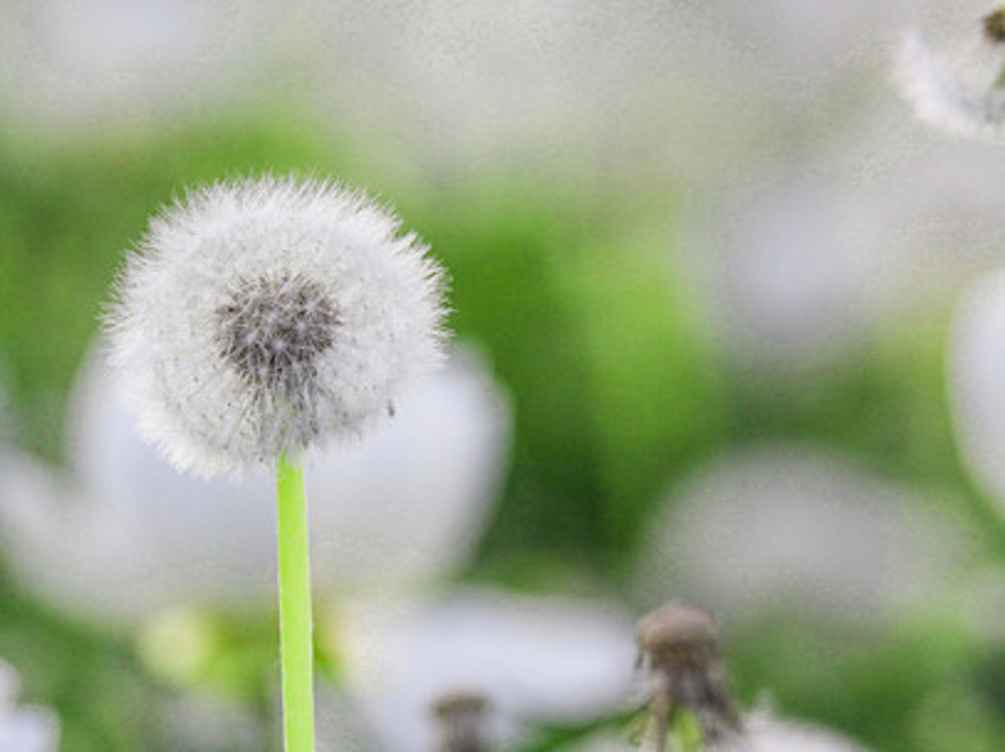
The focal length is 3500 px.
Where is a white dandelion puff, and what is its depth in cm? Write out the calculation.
Position in the image: (273, 322)
Opposite edges: (127, 377), (434, 263)
Size in pixels = √((434 − 127)² + (377 − 263)²) = 327 px
Real size ≈ 3.9 cm
Depth = focal length × real size ÷ size in pixels = 3500 × 3.9 ÷ 327 = 41.7 cm
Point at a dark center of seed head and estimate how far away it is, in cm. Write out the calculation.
Position in the image: (276, 330)
Opposite edges: (226, 357), (330, 300)
Size in pixels = √((330 − 226)² + (357 − 300)²) = 119 px
Real size ≈ 1.4 cm
Depth = focal length × real size ÷ size in pixels = 3500 × 1.4 ÷ 119 = 41.2 cm
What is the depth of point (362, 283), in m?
0.424
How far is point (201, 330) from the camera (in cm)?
42.2
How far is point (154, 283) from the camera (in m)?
0.432
